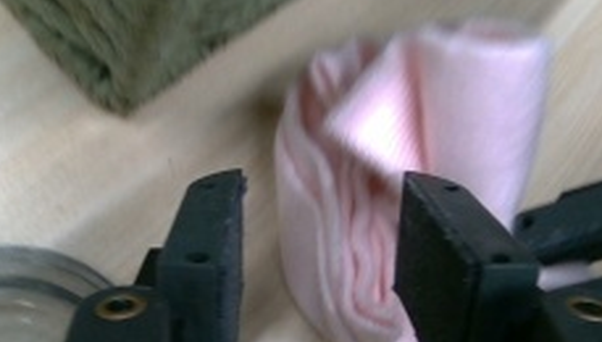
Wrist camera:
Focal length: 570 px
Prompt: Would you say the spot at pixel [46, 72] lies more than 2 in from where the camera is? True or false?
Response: true

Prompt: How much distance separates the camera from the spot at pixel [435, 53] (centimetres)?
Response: About 8.8 cm.

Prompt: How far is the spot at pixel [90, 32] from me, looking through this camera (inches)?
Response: Roughly 4.7 in from the viewpoint.

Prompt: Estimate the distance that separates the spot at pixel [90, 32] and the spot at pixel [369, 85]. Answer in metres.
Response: Straight line: 0.062 m.

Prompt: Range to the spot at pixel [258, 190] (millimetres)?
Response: Its depth is about 145 mm.

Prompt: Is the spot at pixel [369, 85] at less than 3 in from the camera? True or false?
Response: false

